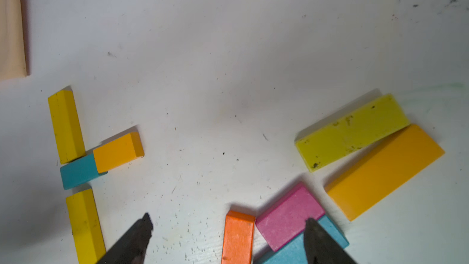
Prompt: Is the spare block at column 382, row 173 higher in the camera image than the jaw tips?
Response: yes

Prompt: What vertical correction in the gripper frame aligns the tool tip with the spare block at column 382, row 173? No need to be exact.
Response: 3 cm down

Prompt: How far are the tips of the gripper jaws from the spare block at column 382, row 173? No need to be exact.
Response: roughly 16 cm

